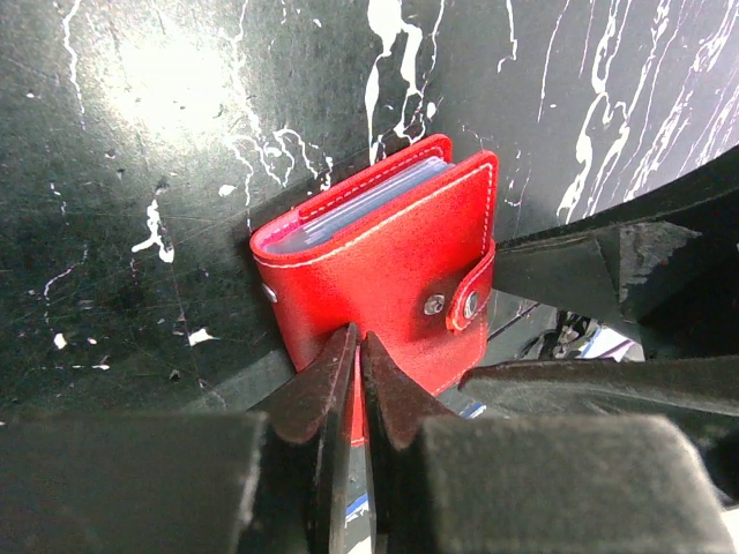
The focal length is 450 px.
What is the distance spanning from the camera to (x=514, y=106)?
173 millimetres

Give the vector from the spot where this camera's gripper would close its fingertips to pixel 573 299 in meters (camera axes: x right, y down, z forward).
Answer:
(0.088, -0.011, 0.033)

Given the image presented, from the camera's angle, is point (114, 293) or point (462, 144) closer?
point (114, 293)

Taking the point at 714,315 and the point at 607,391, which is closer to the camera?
the point at 607,391

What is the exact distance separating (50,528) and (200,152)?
86 millimetres

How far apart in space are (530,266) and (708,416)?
73 millimetres

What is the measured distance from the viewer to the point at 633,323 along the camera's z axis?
18.4cm

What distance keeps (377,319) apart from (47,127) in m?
0.098

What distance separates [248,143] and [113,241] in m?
0.037

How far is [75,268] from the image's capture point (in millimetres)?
95

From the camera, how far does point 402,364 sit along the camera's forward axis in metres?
0.168

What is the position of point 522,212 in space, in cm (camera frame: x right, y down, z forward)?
(7.9, -3.3, 22.1)

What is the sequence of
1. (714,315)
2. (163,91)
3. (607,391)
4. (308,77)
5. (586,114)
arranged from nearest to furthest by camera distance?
(163,91) < (308,77) < (607,391) < (714,315) < (586,114)

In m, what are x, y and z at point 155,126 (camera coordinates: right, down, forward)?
(-0.042, -0.031, 0.092)

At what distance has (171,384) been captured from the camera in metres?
0.127

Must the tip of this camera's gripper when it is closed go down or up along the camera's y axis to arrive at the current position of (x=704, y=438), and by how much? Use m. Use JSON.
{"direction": "down", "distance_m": 0.029}

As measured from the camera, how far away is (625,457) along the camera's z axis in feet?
0.104

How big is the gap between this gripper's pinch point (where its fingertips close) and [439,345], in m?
0.043

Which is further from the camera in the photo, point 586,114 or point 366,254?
point 586,114

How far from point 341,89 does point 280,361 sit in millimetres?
88

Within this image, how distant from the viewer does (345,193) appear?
0.131 metres

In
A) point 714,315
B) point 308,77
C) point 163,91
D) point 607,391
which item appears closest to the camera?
point 163,91

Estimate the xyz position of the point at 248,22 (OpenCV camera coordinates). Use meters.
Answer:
(-0.024, -0.054, 0.094)

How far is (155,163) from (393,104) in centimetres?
6.9

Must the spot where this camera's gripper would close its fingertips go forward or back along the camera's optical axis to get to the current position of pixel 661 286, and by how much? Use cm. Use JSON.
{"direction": "forward", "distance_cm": 1.8}

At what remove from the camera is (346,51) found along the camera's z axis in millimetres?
113

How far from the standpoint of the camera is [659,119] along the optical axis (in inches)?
11.30
